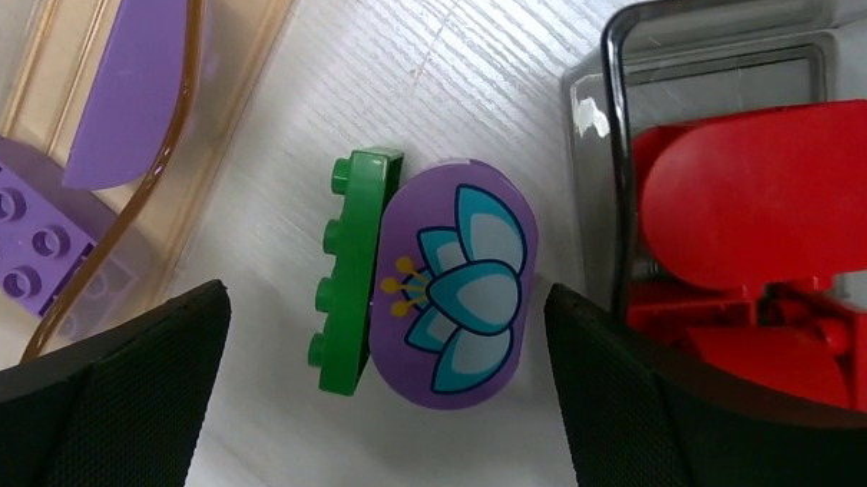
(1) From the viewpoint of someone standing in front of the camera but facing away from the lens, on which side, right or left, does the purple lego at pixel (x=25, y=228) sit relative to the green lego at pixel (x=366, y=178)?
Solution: left
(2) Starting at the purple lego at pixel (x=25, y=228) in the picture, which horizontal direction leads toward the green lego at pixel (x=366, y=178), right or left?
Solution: right
